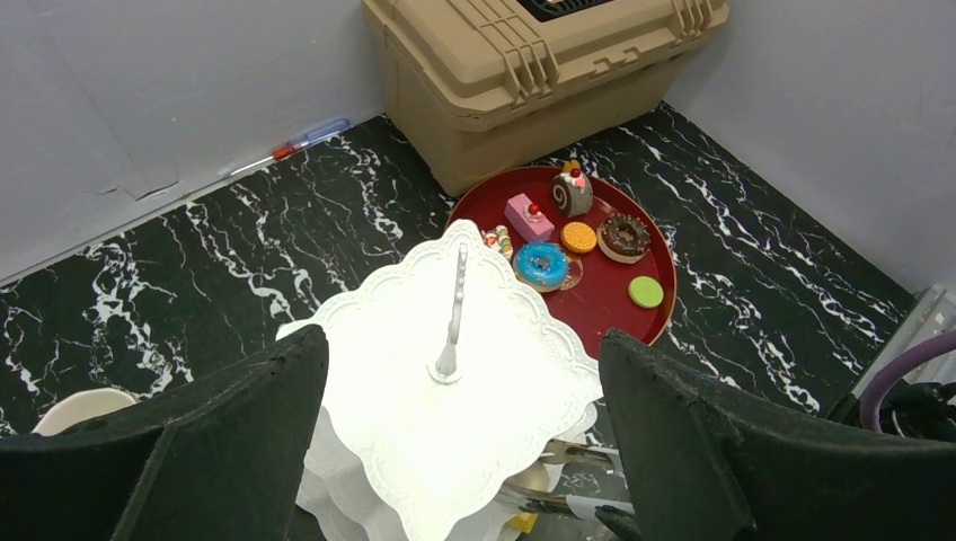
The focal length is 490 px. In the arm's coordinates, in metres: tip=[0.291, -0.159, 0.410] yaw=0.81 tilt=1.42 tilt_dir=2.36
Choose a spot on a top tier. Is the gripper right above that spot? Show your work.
Top tier: at (443, 438)
Going straight down, the gripper lands at: (430, 435)
Offset right in the picture ≈ 0.007 m
Offset up in the picture ≈ -0.002 m
Picture right, in the arm's axes = (cos(yaw), sin(yaw)) = (cos(0.81), sin(0.81)) = (0.689, 0.724)
Picture up, in the arm's axes = (-sin(yaw), cos(yaw)) = (-0.724, 0.689)
Move = offset right × picture right + offset up × picture up = 0.007 × (0.689, 0.724) + (-0.002) × (-0.724, 0.689) = (0.006, 0.004) m
Target = tip + move = (0.291, -0.159) + (0.006, 0.004) = (0.297, -0.155) m
Length of the move = √(0.006² + 0.004²) = 0.007 m
Lined up (within 0.02 m)? 0.007 < 0.02, so yes
